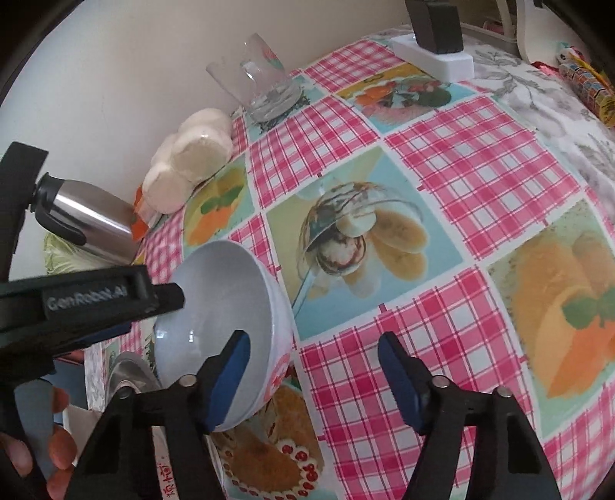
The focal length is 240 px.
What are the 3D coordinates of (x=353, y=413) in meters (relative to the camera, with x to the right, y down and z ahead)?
(0.024, 0.084, 0.120)

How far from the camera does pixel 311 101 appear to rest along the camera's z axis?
0.239m

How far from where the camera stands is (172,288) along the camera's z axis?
13.3 cm

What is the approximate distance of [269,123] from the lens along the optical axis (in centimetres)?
26.8

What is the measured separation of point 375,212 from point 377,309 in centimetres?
6.5

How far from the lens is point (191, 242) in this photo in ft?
0.824

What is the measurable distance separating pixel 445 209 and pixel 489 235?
0.110 ft

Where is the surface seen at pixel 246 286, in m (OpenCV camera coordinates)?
(-0.042, 0.010, 0.148)

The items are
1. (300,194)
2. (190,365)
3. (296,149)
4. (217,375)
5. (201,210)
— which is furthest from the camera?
(201,210)

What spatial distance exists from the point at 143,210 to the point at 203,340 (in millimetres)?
290

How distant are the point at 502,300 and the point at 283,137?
9.80 inches

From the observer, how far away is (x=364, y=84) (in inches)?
8.01

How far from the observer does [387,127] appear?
0.169 m

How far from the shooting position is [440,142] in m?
0.142

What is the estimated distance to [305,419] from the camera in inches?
5.16

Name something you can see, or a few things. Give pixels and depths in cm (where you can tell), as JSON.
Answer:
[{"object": "white power strip", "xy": [434, 58]}, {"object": "bowl", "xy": [223, 292], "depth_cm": 15.7}]

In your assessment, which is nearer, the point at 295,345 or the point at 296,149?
the point at 295,345

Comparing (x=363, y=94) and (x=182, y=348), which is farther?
(x=363, y=94)
